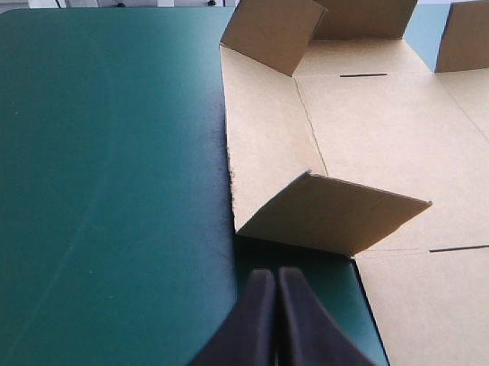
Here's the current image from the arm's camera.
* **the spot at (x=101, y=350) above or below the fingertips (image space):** Below.
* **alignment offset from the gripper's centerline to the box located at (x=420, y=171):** 13.8 cm to the right and 6.3 cm down.
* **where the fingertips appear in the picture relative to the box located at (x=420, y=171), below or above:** Below.
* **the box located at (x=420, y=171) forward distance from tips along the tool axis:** 28.9 cm.
